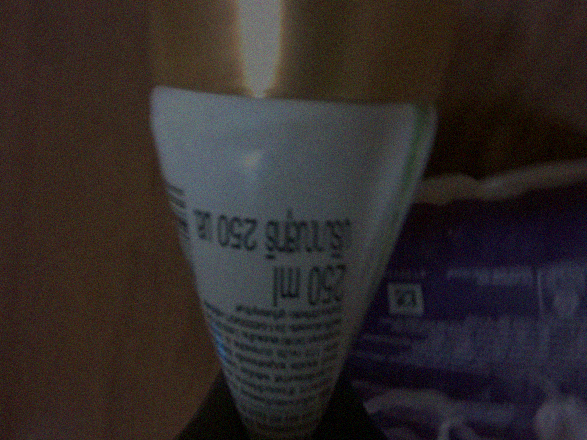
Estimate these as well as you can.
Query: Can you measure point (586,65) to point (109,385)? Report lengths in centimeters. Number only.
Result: 28.4
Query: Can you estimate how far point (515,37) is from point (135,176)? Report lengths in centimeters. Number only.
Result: 16.8
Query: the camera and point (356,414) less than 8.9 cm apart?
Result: Yes
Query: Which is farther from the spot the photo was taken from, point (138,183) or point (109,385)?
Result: point (109,385)
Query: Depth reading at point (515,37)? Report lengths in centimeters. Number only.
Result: 12.8
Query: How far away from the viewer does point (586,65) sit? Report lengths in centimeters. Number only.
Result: 12.4
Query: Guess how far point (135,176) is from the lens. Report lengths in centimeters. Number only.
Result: 19.5
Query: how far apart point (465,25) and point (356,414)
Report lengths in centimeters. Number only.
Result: 12.7
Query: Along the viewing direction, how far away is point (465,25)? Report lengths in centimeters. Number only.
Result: 13.2
